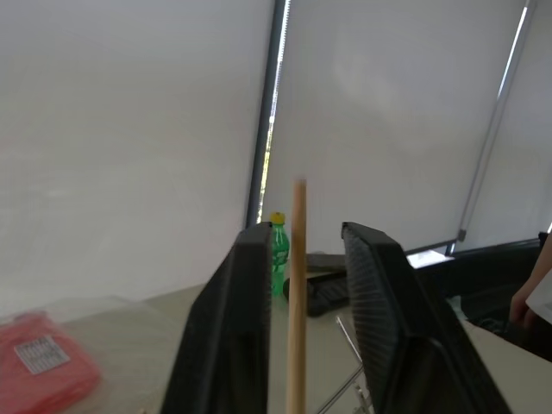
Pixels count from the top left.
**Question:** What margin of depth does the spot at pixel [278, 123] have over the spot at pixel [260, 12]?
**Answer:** Estimated 0.146 m.

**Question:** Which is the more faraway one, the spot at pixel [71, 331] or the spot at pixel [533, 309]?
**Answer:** The spot at pixel [533, 309] is further away.

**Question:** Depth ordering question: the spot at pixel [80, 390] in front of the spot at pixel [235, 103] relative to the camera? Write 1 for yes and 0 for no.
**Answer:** 1

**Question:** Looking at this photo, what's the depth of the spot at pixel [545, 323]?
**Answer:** I'd say 0.878 m.

